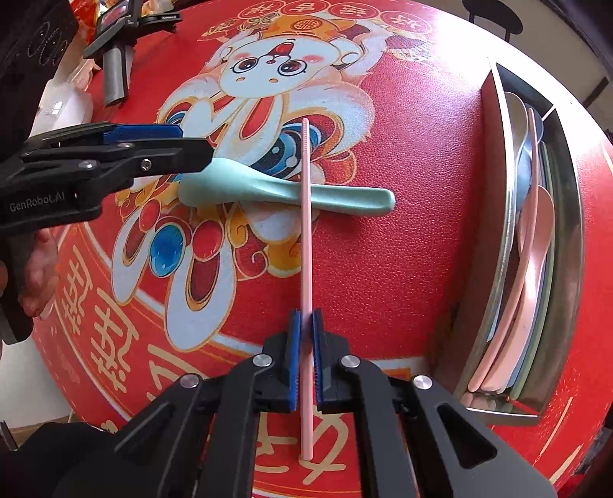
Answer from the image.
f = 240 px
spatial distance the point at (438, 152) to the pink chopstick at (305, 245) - 4.7 in.
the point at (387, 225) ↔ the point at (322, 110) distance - 4.0 in.
